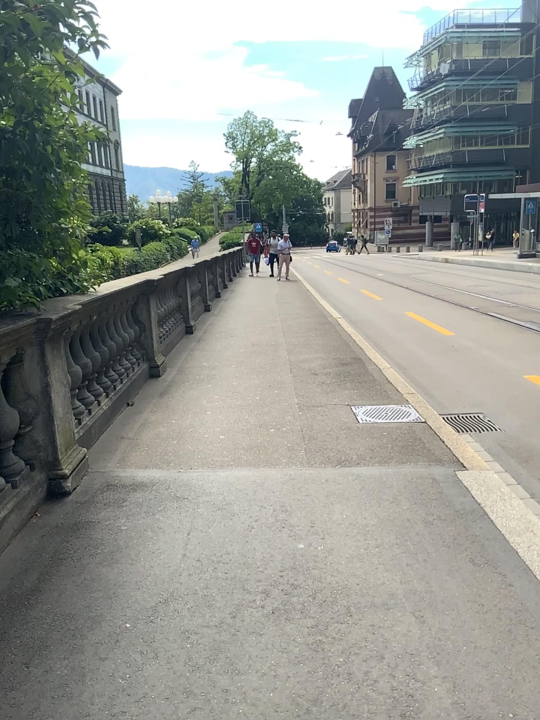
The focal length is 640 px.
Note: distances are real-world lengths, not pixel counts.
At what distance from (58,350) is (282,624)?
6.68 ft

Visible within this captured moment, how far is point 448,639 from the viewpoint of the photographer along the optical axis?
237 centimetres

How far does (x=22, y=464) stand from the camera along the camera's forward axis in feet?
11.2

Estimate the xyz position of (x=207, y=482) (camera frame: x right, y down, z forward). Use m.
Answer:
(-0.38, 0.74, 3.89)

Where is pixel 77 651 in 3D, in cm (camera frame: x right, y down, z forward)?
(-69, 105, 231)

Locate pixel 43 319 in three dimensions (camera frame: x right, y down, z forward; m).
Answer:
(-1.22, -0.22, 3.45)

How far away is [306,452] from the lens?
14.6 ft

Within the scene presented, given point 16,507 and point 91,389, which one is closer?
point 16,507

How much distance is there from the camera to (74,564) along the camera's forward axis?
2.92 m

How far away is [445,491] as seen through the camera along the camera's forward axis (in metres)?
3.73

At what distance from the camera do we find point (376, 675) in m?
2.18

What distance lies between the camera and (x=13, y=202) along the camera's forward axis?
344cm

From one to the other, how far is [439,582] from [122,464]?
223 centimetres

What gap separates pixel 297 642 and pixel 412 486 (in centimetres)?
166

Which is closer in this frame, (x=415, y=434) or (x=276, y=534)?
(x=276, y=534)

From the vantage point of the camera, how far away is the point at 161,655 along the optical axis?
7.51 ft

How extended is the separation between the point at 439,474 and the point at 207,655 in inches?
84.6

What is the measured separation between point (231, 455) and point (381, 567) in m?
1.67

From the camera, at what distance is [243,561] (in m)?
2.95

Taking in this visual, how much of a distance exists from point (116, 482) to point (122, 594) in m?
1.28
